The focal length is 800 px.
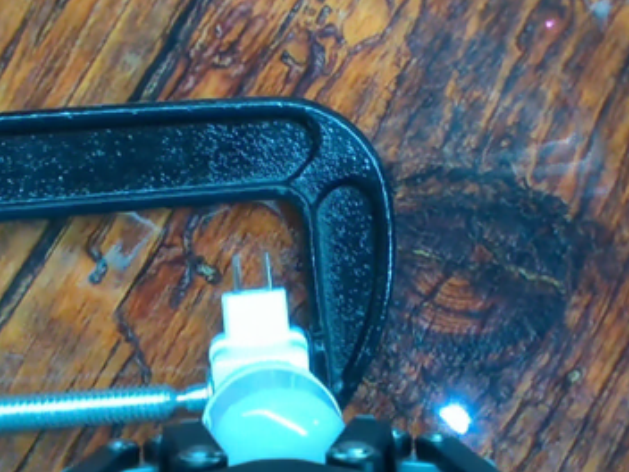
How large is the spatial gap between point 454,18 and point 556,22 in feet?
0.149

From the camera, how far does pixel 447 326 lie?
0.374 meters

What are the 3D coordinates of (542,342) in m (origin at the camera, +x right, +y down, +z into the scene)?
(0.105, 0.049, 0.377)

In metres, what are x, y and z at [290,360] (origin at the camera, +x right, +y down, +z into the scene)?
(-0.010, 0.051, 0.330)

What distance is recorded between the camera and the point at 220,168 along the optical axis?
1.136ft

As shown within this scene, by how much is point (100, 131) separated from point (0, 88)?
0.049 m

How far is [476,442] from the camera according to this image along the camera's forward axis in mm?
379

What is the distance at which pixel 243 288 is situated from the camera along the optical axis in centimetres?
36.2

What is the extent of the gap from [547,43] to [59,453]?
0.934ft

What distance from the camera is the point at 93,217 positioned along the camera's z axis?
0.354 metres

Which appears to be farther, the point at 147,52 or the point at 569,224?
the point at 569,224

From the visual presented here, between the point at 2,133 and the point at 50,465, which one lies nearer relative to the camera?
the point at 2,133

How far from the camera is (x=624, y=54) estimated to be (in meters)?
0.362

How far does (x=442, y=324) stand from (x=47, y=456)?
0.187m

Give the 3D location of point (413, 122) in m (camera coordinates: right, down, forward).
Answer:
(0.045, -0.051, 0.363)

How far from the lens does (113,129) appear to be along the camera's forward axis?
34.1 cm

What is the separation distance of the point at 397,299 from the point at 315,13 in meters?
0.134

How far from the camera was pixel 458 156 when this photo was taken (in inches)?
14.42

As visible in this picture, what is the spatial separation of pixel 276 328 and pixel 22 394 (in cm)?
11.7

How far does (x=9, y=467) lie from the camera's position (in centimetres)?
36.0
